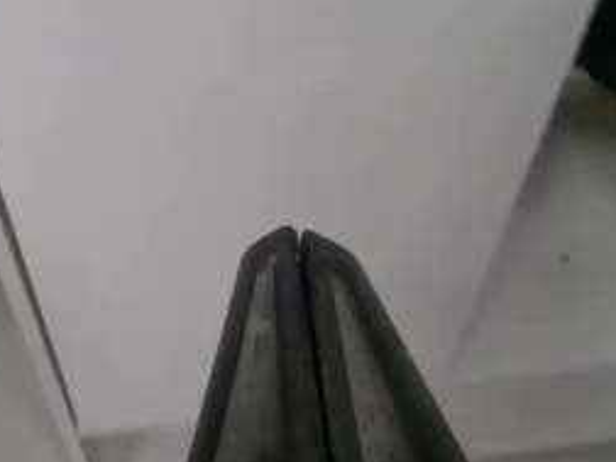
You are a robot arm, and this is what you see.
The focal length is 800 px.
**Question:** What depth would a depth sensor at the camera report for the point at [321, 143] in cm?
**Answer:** Around 32.8 centimetres.

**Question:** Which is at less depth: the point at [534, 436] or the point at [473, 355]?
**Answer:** The point at [473, 355] is closer.

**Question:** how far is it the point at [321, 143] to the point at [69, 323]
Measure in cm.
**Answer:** Approximately 14.6 centimetres.

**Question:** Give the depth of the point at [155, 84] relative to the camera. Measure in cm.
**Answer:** Its depth is about 28.8 centimetres.

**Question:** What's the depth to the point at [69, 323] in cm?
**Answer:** The point at [69, 323] sits about 36.5 centimetres away.

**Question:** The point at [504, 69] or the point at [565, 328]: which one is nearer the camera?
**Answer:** The nearer one is the point at [504, 69].

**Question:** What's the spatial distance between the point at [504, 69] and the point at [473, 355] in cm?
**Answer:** About 22.8 centimetres, straight-line.

